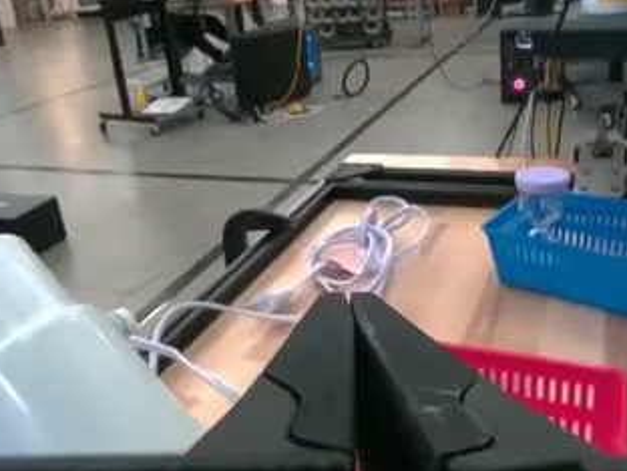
**Question:** Distance from camera: which is greater, point column 362, row 250 or point column 489, row 119?
**Answer:** Point column 489, row 119

**Question:** Please tell me the depth of point column 585, row 33 as seen from the camera.
**Answer:** About 1.00 metres

**Question:** For this image, determine the depth of point column 246, row 121.
**Answer:** About 4.33 metres

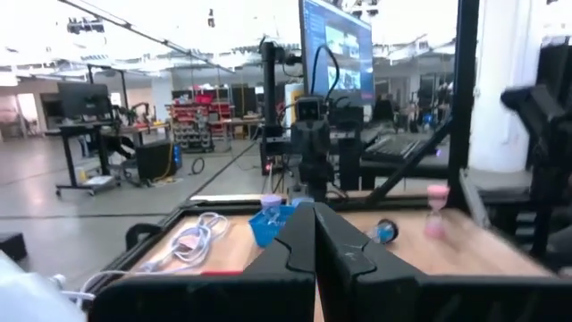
**Question:** Distance from camera: which is greater, point column 414, row 244 or point column 109, row 114?
**Answer:** Point column 109, row 114

**Question:** Please tell me the depth of point column 8, row 221 as seen from the camera.
**Answer:** About 2.99 metres

**Question:** For this image, determine the depth of point column 199, row 109.
**Answer:** About 5.20 metres

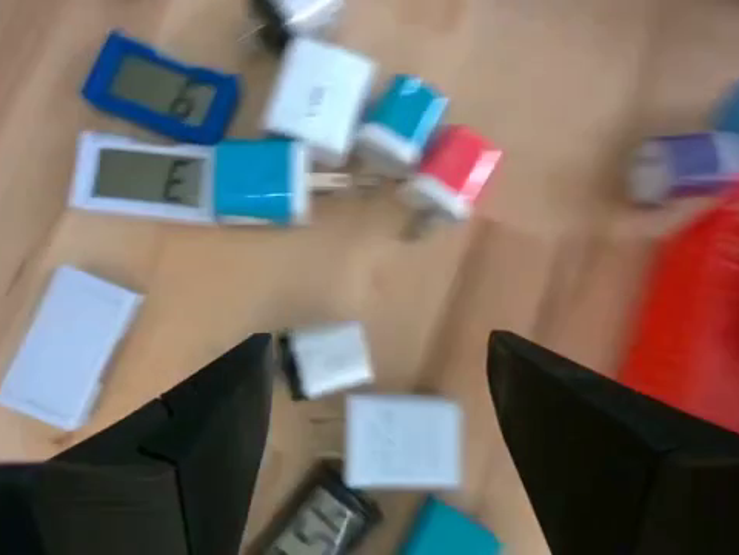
**Question:** Distance from camera: which is greater, point column 564, row 474 or point column 407, row 53?
**Answer:** Point column 407, row 53

**Question:** Please tell me the depth of point column 373, row 514 as seen from the camera.
**Answer:** About 0.21 metres

**Question:** For this image, determine the depth of point column 110, row 239.
**Answer:** About 0.23 metres

